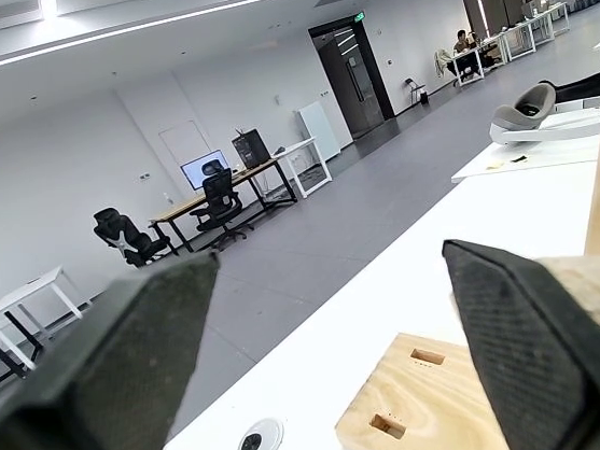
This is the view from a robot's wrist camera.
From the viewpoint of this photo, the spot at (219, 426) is 38 centimetres away.
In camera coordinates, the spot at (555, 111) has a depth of 81 centimetres.
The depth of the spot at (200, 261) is 9 centimetres.
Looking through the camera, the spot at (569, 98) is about 79 centimetres away.
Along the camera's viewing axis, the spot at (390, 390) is 27 centimetres out.
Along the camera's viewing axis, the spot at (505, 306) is 7 centimetres out.
